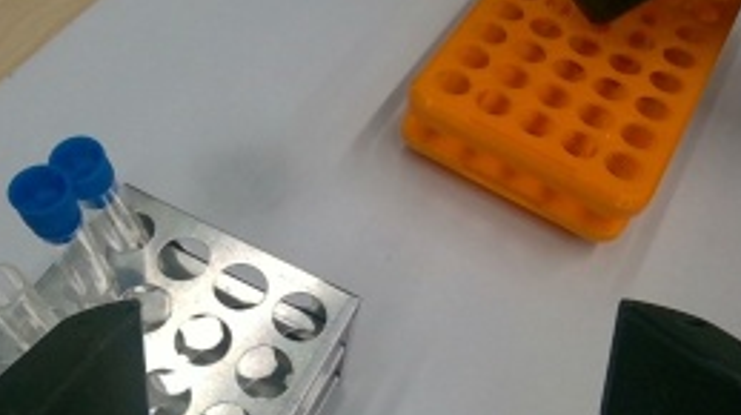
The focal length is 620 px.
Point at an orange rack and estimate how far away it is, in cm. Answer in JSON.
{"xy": [553, 98], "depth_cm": 31.4}
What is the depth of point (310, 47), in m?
0.381
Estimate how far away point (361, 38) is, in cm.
38.7
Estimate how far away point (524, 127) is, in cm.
30.8
